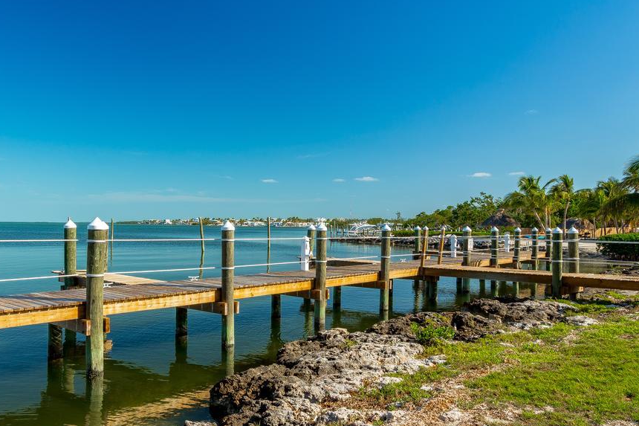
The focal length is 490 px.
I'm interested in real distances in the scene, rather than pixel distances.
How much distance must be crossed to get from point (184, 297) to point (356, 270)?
6937 millimetres

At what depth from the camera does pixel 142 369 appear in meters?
9.56

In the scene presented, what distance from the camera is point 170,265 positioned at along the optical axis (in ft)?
92.8

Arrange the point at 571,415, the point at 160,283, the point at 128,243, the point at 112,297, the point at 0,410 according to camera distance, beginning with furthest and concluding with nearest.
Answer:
the point at 128,243 > the point at 160,283 > the point at 112,297 > the point at 0,410 > the point at 571,415

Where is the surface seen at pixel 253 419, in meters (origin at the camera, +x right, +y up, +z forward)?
(-0.80, -2.47, 5.77)

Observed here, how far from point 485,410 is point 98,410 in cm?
567

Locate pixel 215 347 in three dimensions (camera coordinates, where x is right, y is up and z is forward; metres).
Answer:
(-2.50, -3.21, 11.43)

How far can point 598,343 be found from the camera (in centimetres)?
862

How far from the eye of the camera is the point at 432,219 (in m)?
72.2

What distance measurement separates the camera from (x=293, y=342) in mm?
9602

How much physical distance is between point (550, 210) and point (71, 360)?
143ft

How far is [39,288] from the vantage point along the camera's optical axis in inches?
698

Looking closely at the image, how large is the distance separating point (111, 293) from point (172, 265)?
63.5ft

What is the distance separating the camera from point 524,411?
5.51 meters

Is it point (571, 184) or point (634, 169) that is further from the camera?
point (571, 184)

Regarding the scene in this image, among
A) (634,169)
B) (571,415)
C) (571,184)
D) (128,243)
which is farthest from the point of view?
(128,243)

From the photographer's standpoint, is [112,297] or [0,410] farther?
[112,297]

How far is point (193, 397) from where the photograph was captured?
7.98m

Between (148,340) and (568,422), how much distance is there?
9.58 metres

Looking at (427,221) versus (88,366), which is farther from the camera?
(427,221)

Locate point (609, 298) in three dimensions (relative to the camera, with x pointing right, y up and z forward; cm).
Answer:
(752, -226, 1377)

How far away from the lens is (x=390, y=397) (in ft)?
20.4

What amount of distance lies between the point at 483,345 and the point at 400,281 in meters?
17.0
